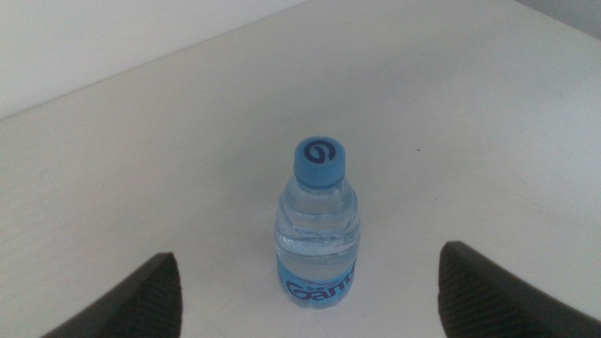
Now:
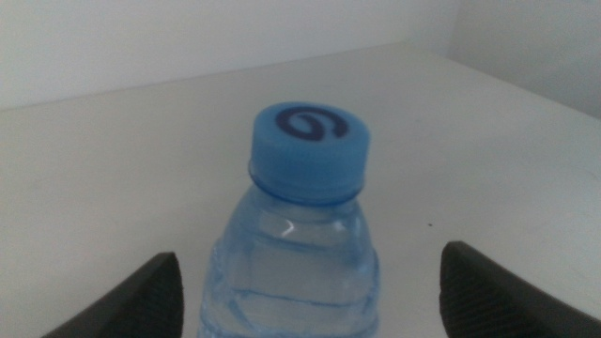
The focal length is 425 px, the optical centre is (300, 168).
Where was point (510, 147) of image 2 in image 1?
[499, 72]
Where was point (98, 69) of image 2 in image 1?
[158, 38]
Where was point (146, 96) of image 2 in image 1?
[199, 54]
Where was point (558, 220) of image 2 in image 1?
[523, 138]
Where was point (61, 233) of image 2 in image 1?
[172, 180]
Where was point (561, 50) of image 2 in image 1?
out of view
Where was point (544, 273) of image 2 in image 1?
[500, 182]
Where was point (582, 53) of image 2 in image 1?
out of view
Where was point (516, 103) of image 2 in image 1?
[516, 21]
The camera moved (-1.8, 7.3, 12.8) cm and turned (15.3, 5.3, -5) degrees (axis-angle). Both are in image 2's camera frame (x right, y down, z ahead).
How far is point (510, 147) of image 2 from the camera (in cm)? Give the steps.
Same point in image 1: (499, 72)
Lens distortion: small
Corrected for the turn = (499, 72) rotated by (-15.3, -5.3, 5) degrees = (452, 203)
Shift in x = 452 - 510 = -58 px
Pixels from centre = 452 - 300 = 152 px
Depth = (focal length * move right - pixels from centre * move ahead) / shift = (425 * (-1.8) - 152 * 12.8) / (-58) = (-765 - 1945.6) / (-58) = -2710.6 / (-58) = 46.7 cm
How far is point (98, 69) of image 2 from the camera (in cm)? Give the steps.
Same point in image 1: (158, 38)
Lens distortion: small
Corrected for the turn = (158, 38) rotated by (-15.3, -5.3, 5) degrees = (128, 140)
Shift in y = 140 - 69 = 71 px
Pixels from centre = 140 - 168 = -28 px
Depth = (focal length * move down - pixels from centre * move ahead) / shift = (425 * 7.3 - (-28) * 12.8) / 71 = (3102.5 - (-358.4)) / 71 = 3460.9 / 71 = 48.7 cm
